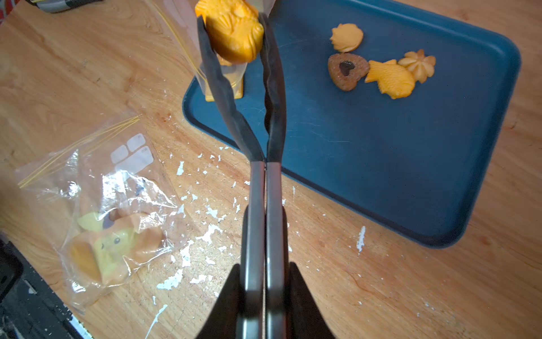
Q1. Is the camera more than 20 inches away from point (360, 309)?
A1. no

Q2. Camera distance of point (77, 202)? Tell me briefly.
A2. The camera is separated from point (77, 202) by 11.2 inches.

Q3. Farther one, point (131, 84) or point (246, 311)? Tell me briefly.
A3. As for point (131, 84) and point (246, 311), the farther away is point (131, 84).

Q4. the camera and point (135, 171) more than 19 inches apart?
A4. no

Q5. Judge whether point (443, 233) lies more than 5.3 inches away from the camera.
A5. yes

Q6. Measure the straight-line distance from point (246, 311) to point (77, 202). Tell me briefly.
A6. In the real scene, point (246, 311) and point (77, 202) are separated by 13.7 inches, point to point.

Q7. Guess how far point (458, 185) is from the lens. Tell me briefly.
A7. Measured from the camera, point (458, 185) is 8.9 inches away.

